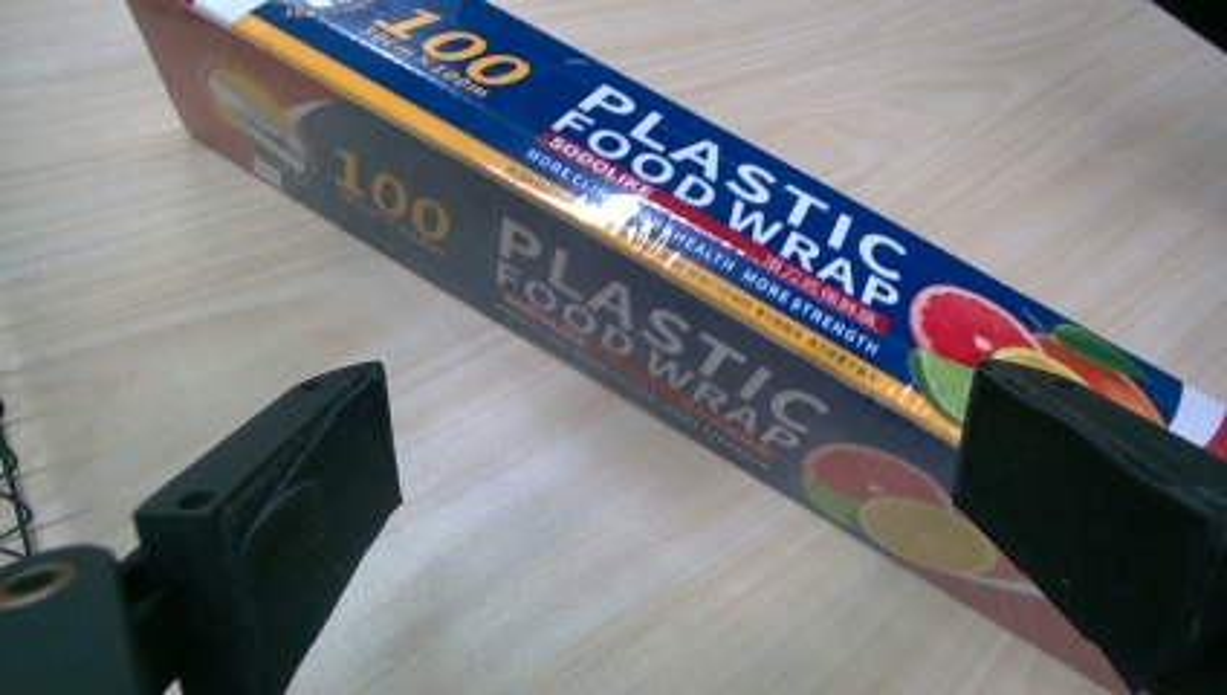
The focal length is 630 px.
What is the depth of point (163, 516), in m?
0.056
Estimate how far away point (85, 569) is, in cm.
5.5
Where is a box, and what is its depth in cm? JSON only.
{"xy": [719, 285], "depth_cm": 12.7}
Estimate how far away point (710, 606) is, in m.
0.147
